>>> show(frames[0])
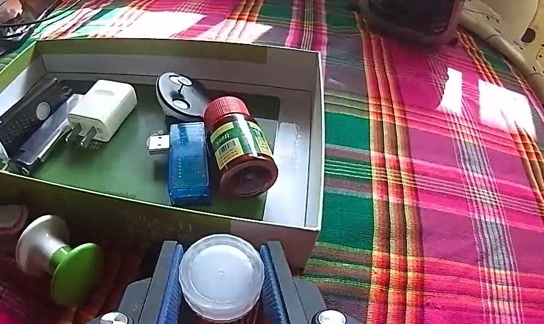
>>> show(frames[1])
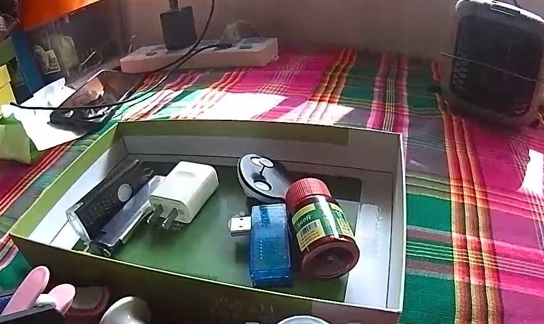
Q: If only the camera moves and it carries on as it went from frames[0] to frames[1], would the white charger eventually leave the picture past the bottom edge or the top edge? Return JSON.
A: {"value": "the bottom edge"}
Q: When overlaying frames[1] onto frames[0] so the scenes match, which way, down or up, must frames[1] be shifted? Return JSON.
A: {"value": "up"}
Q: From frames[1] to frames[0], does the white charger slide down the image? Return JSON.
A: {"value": "no"}
